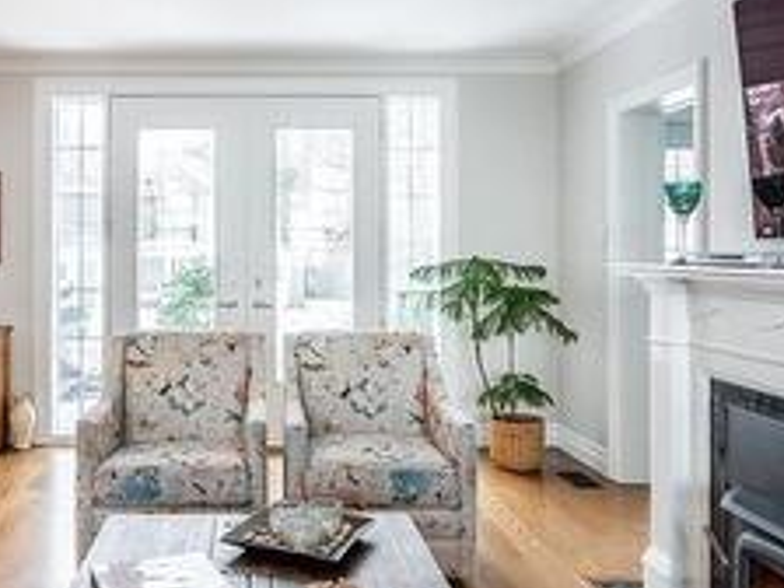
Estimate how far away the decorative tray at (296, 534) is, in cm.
225.4
